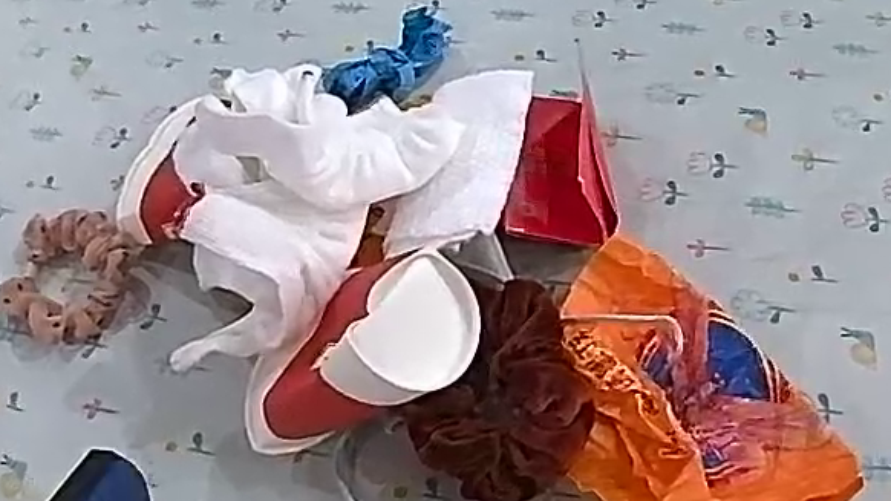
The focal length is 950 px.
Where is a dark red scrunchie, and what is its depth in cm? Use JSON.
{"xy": [489, 405], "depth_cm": 33.8}
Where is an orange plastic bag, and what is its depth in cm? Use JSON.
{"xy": [700, 420], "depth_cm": 34.7}
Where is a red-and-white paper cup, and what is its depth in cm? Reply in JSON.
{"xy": [394, 343], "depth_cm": 29.6}
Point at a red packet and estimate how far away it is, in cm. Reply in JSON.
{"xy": [558, 183], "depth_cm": 39.4}
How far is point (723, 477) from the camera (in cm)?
32.6
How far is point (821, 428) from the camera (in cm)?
31.8
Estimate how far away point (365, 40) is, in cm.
53.1
